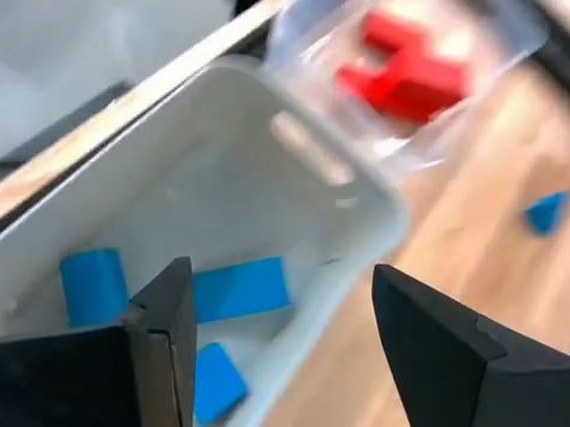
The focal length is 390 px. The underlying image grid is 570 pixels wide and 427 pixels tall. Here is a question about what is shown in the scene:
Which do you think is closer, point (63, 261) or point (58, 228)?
point (58, 228)

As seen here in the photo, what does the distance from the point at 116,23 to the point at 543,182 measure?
4.300 ft

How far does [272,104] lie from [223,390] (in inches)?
6.23

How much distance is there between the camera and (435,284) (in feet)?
0.995

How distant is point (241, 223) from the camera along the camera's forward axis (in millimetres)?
264

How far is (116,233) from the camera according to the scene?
0.235 metres

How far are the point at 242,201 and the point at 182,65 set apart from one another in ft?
0.357

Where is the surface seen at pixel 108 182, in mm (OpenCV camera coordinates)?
(-90, -16, 194)

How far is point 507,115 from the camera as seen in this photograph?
1.283ft

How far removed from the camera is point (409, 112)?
1.077ft

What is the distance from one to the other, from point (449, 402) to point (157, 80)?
269mm

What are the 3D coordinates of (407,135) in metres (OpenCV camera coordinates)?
(0.108, -0.069, 0.340)

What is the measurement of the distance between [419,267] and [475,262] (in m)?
0.057

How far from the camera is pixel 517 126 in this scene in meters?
0.391

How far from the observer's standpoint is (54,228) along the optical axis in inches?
6.99

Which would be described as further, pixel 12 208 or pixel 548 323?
pixel 548 323

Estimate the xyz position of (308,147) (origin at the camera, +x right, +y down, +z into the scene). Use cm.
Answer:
(1.3, -3.9, 22.7)

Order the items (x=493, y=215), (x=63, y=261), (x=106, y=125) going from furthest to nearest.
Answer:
(x=493, y=215) > (x=106, y=125) > (x=63, y=261)

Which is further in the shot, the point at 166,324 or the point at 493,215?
the point at 493,215

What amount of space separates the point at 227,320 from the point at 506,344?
0.200 meters

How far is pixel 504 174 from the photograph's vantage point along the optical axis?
0.364 m

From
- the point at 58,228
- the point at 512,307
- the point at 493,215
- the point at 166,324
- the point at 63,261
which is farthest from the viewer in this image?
the point at 493,215

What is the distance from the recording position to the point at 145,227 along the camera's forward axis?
242 millimetres
